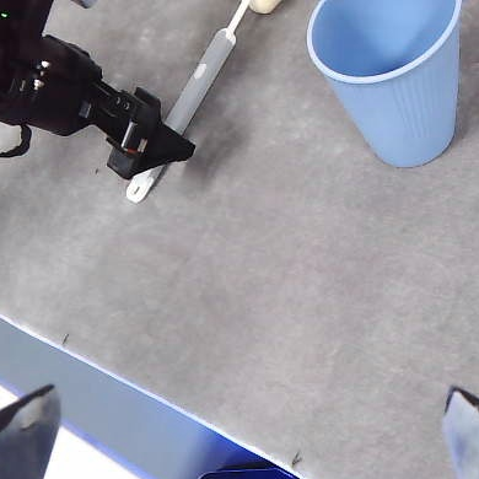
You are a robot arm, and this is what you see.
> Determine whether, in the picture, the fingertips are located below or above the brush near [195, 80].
below
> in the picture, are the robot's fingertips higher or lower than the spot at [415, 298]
lower
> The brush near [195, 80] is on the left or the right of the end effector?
left
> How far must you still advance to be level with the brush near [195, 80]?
roughly 395 mm
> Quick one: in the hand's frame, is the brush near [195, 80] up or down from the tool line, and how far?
up 70 mm
